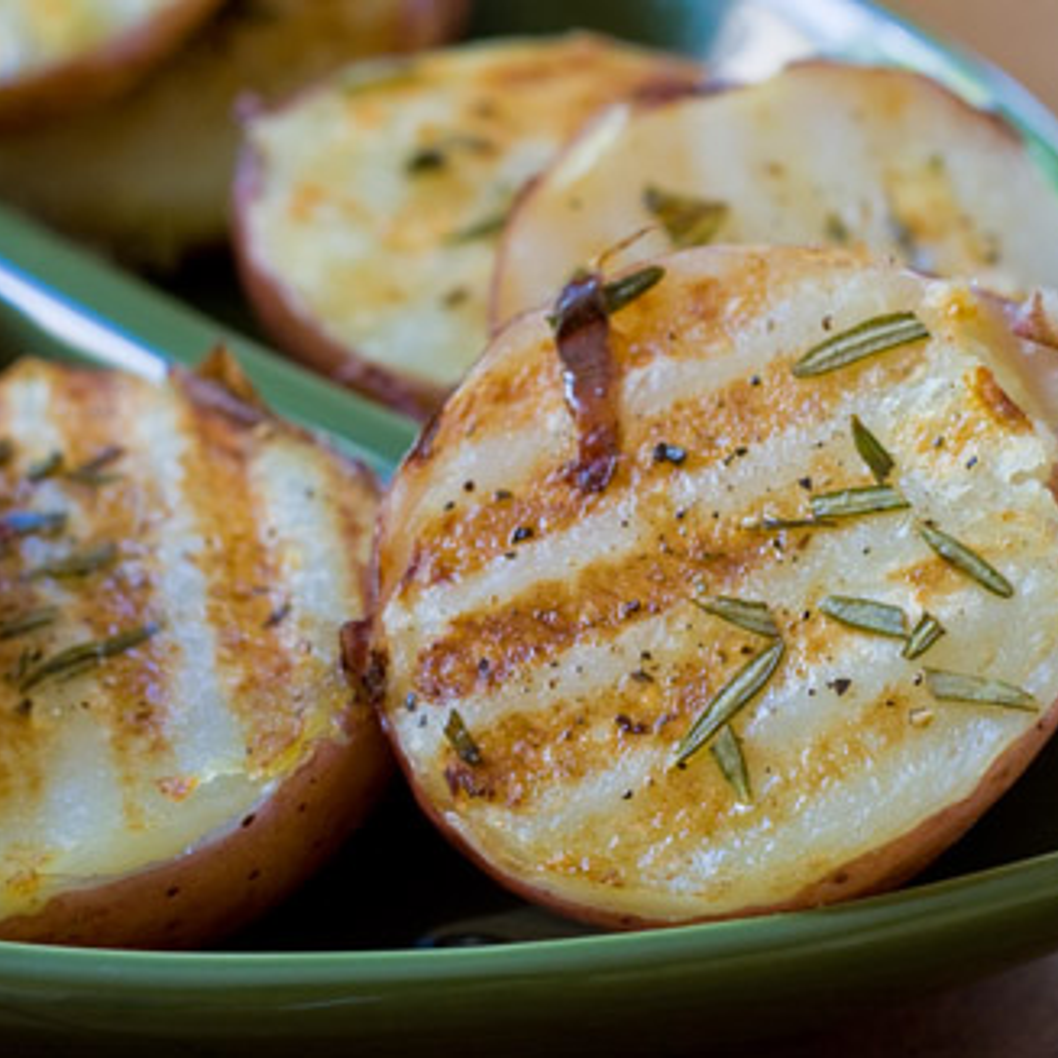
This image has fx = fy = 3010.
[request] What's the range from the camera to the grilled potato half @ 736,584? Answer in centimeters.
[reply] Maybe 21.1 centimeters.
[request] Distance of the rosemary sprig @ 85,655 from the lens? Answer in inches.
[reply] I'd say 8.8 inches.
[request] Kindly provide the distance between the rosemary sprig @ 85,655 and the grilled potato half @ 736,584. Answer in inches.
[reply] roughly 2.0 inches
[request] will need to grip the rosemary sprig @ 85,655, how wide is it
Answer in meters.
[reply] The rosemary sprig @ 85,655: about 0.002 meters.
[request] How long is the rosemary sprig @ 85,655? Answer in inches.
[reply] 0.4 inches end to end.
